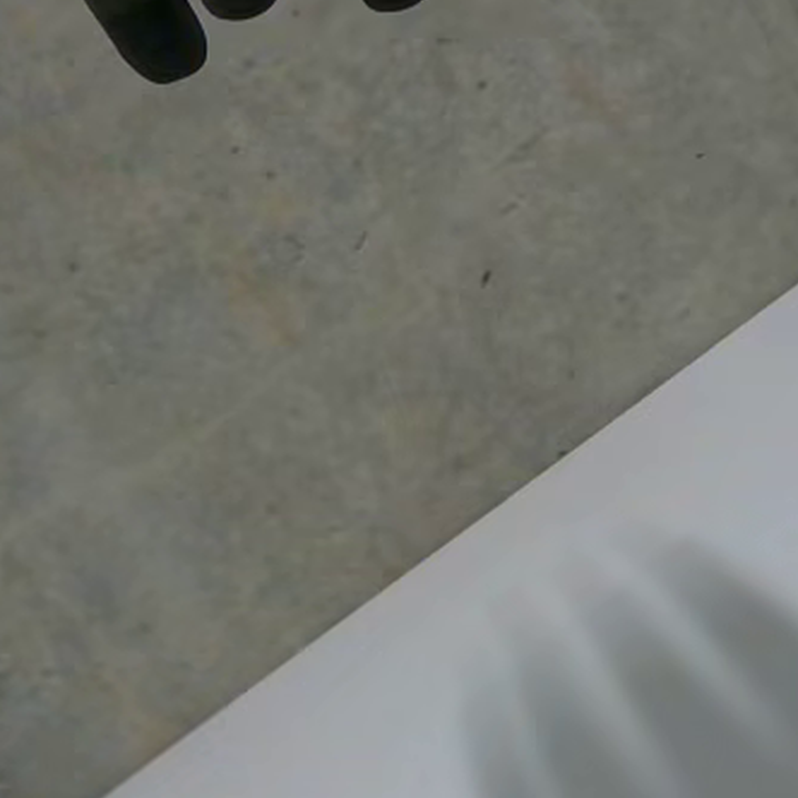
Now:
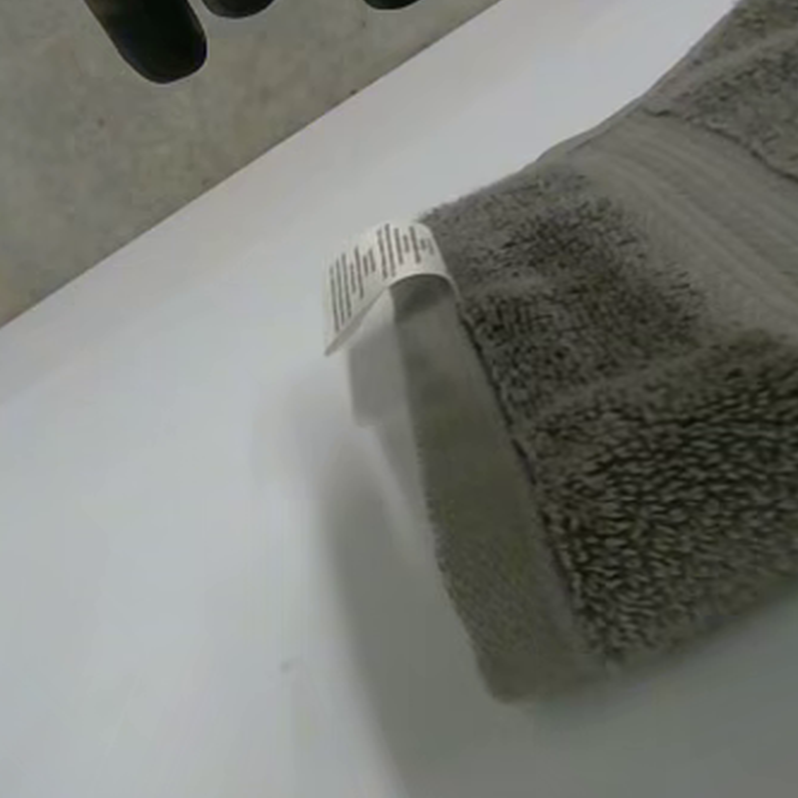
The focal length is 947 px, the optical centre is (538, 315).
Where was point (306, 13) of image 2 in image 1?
[505, 364]
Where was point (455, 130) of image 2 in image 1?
[718, 535]
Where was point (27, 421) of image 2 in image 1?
out of view
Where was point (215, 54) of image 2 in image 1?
[401, 421]
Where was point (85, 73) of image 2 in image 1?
[256, 454]
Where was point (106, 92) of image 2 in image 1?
[279, 474]
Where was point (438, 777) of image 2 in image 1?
out of view
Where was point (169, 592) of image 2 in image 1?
out of view
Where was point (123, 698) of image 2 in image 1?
out of view
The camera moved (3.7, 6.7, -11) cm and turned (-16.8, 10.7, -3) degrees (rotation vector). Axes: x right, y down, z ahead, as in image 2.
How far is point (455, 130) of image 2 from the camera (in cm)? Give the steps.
Same point in image 1: (718, 535)
Lens distortion: small
With the camera's turn undone = (718, 535) rotated by (16.8, -10.7, 3) degrees = (532, 256)
Disparity in y = 256 - 130 = 126 px
Pixels from centre = 256 - 315 = -59 px
Depth = (focal length * move down - pixels from centre * move ahead) / disparity = (947 * 6.7 - (-59) * (-11)) / 126 = (6344.9 - 649) / 126 = 5695.9 / 126 = 45.2 cm
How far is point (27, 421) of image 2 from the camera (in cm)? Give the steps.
Same point in image 1: out of view, so can't triangulate
Estimated depth ~ 41.4 cm
